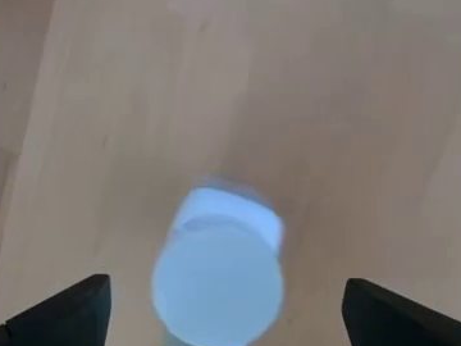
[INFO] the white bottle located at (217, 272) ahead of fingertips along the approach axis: 1.0 cm
